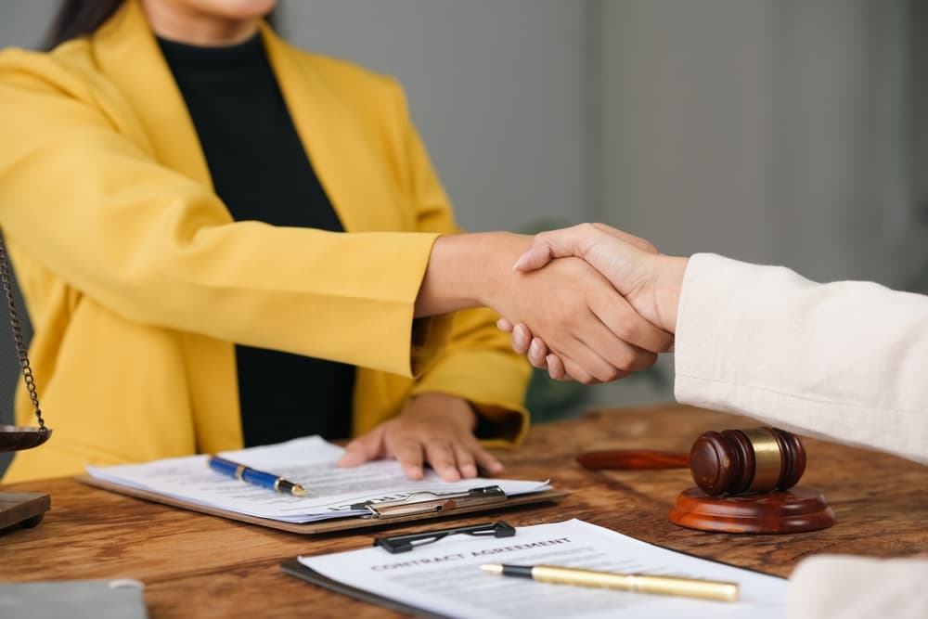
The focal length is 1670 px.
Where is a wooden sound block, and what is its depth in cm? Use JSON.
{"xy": [753, 510], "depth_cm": 98.6}
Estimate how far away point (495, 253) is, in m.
1.21
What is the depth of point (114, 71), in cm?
148.3
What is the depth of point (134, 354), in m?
1.38
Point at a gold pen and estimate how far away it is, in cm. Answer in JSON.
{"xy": [621, 581], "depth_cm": 85.8}
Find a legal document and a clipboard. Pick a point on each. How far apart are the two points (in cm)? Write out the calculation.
Legal document: at (295, 470), depth ~ 118.8 cm
Clipboard: at (375, 509), depth ~ 101.0 cm
Gap across the image ~ 6.6 cm
Depth gap = 118.8 - 101.0 = 17.8 cm
Distance = sqrt(gap across the image**2 + depth gap**2) = sqrt(6.6**2 + 17.8**2) = 19.0 cm
